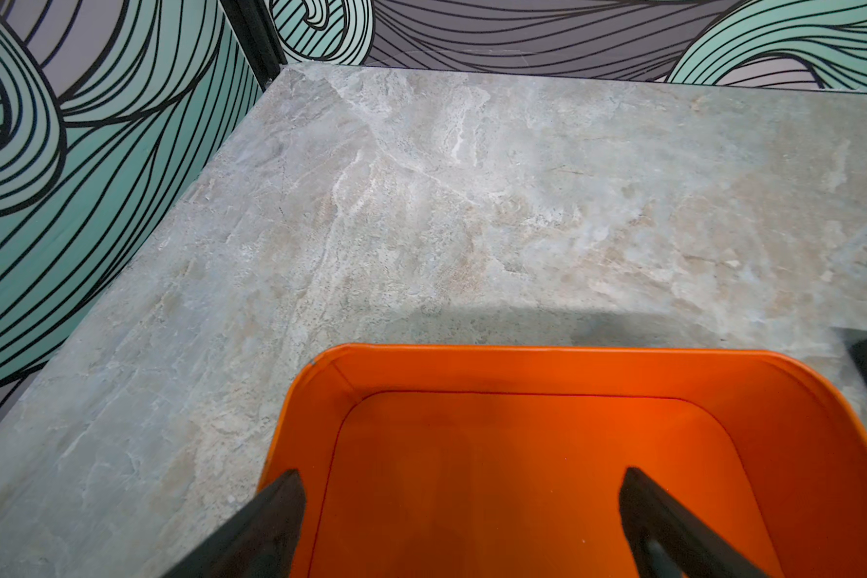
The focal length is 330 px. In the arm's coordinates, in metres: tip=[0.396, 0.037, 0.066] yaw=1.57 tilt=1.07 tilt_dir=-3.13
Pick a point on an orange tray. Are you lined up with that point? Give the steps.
Orange tray: pixel (462, 455)
Where the gripper would land, going straight down: (462, 502)
Offset right in the picture ≈ 0.000 m
Offset up in the picture ≈ 0.017 m
Picture right, in the arm's axes = (cos(yaw), sin(yaw)) = (cos(1.57), sin(1.57)) = (0.001, 1.000)
Picture up, in the arm's axes = (-sin(yaw), cos(yaw)) = (-1.000, 0.001)
Move = offset right × picture right + offset up × picture up = 0.000 × (0.001, 1.000) + 0.017 × (-1.000, 0.001) = (-0.017, 0.000) m
Goal = tip + move = (0.396, 0.037) + (-0.017, 0.000) = (0.379, 0.037) m
Distance to move = √((-0.017)² + 0.000²) = 0.017 m
Lined up (within 0.02 m)? 0.017 < 0.02, so yes
